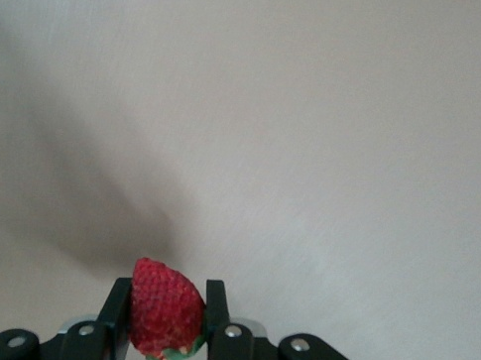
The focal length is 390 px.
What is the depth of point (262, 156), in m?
0.177
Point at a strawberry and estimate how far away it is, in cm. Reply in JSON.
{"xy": [167, 304], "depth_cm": 13.5}
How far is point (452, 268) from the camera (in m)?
0.196
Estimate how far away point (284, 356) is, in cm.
10.7
